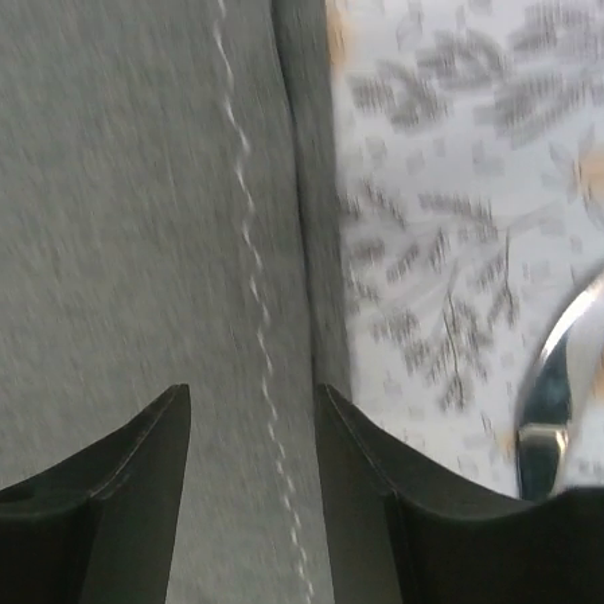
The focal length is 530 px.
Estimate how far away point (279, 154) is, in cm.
19.0
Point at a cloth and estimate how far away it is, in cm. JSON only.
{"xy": [511, 131], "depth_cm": 17.2}
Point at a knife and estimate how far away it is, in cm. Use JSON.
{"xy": [556, 393], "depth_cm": 20.4}
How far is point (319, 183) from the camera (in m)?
0.191
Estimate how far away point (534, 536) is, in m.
0.037
